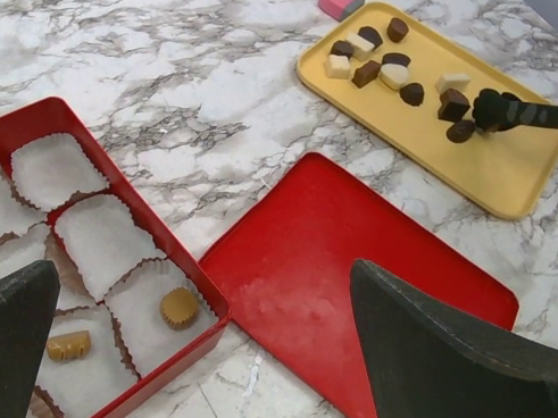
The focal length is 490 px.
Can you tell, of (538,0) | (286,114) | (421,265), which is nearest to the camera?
(421,265)

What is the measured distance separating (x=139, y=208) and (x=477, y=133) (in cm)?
42.0

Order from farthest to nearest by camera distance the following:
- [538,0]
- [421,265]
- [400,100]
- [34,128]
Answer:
[538,0] > [400,100] > [421,265] > [34,128]

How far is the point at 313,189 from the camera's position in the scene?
1.645ft

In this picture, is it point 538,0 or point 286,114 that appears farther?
point 538,0

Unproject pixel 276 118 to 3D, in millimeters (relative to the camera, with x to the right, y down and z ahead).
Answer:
(-4, -99, 544)

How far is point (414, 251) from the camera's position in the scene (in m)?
0.493

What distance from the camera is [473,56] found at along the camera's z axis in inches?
26.52

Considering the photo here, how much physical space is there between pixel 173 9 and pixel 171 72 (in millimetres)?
112

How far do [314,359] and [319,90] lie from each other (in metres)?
0.308

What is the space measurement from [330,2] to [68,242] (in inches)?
18.54

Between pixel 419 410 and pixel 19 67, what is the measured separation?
1.736 ft

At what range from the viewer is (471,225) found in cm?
53.3

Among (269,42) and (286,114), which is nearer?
(286,114)

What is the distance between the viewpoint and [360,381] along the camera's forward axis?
0.408 m

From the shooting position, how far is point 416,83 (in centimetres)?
60.9

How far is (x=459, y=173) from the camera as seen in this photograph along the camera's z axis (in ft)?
1.856

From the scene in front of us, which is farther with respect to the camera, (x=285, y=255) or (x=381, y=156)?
(x=381, y=156)

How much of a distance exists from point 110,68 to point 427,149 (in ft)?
1.196

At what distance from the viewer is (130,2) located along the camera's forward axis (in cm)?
58.9

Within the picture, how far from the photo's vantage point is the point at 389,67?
61.1cm

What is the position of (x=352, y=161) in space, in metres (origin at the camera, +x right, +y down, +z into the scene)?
(0.077, -0.051, 0.539)

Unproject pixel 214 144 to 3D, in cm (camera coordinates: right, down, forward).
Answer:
(-6.8, -6.6, 50.2)
